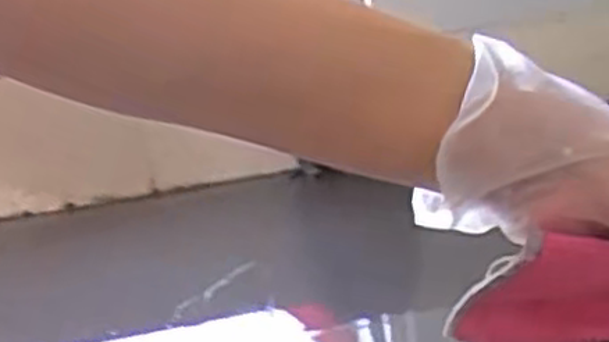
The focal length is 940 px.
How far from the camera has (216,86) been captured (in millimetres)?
309

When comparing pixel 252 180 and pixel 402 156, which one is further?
pixel 252 180

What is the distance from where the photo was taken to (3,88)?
1477 mm

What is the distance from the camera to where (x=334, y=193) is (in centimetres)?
147.8

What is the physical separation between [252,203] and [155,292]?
0.222 meters

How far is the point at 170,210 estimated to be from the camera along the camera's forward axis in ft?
4.992

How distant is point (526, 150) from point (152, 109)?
0.407 feet

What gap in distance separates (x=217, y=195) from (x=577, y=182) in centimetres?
121.6

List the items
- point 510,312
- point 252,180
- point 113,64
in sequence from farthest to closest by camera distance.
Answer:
point 252,180 → point 510,312 → point 113,64

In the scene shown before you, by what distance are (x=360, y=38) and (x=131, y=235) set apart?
4.158ft

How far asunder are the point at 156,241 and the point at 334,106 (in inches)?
49.04

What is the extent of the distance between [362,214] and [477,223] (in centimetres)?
114.0

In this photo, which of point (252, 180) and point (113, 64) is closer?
point (113, 64)

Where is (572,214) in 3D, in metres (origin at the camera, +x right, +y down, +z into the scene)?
(0.092, 0.015, 0.316)

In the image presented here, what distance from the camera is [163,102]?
315 millimetres

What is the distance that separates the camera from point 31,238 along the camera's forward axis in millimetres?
1548

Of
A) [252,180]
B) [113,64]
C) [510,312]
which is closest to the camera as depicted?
[113,64]

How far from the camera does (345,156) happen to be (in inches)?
13.05

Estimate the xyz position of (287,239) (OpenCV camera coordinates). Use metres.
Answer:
(-0.026, 0.108, 1.506)

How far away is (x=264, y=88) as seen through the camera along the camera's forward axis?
31.3 centimetres

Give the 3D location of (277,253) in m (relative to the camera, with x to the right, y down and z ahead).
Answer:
(-0.041, 0.130, 1.509)

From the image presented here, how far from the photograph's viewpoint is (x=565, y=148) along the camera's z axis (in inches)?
12.04

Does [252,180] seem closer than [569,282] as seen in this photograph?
No
